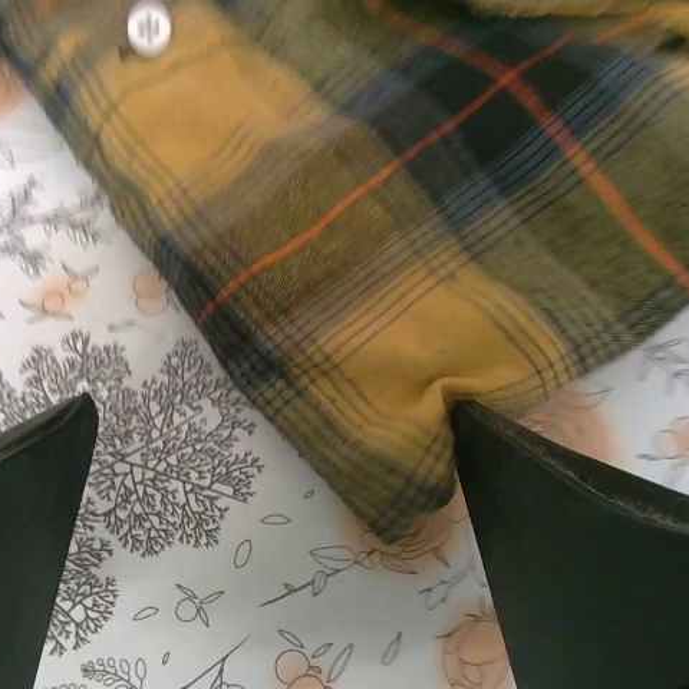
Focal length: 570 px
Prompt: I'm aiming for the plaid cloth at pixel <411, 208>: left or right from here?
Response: Right.

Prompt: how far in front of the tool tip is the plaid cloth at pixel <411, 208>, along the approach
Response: About 0.039 m.

